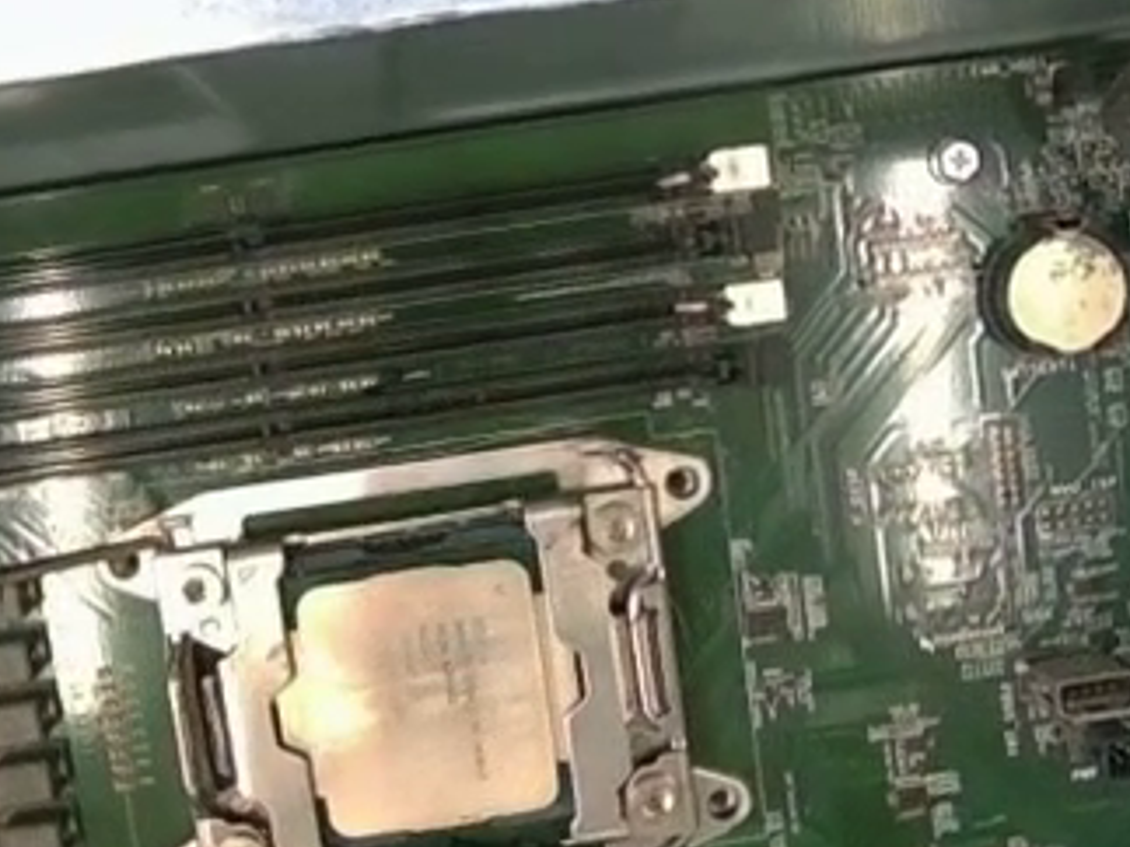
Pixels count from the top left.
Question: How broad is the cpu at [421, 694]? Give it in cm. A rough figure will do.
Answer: 5 centimetres

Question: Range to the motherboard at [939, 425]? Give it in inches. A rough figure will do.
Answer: 9 inches

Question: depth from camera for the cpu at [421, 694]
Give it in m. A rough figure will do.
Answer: 0.23 metres

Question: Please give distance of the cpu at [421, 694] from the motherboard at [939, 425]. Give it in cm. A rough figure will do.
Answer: 10 centimetres

